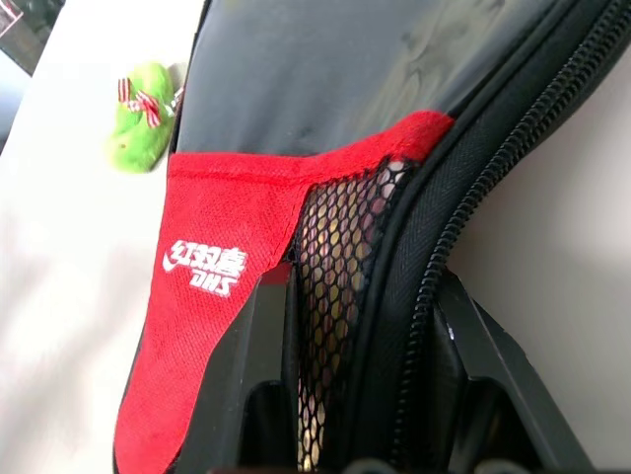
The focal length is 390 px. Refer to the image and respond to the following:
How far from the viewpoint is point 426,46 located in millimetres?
94

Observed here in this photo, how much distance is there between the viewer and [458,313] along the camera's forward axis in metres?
0.07

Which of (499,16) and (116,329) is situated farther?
(116,329)

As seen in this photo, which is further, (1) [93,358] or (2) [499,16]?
(1) [93,358]

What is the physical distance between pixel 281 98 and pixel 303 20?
1.12 inches

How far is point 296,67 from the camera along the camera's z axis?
0.13m

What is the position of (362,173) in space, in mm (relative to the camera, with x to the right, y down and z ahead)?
(11, -13, 80)

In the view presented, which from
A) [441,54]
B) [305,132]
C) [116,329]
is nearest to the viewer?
[441,54]

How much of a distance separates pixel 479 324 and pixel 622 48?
54 millimetres

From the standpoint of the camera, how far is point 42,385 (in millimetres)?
243

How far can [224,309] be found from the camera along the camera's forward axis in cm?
11.4

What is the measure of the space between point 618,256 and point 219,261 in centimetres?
10.3

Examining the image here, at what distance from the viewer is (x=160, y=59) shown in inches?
11.38

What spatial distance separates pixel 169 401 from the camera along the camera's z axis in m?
0.12

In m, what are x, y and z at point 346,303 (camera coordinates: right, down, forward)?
(0.007, 0.012, 0.072)

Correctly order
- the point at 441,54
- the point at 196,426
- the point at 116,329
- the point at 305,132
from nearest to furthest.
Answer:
the point at 196,426, the point at 441,54, the point at 305,132, the point at 116,329

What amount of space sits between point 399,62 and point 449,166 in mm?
48

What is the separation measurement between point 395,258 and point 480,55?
43 millimetres

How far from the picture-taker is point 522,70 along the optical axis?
67mm

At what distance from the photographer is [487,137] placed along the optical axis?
2.61 inches

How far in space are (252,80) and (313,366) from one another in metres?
0.10

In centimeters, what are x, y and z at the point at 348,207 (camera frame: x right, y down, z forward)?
(0.8, -0.6, 8.0)

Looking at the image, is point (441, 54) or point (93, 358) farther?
point (93, 358)
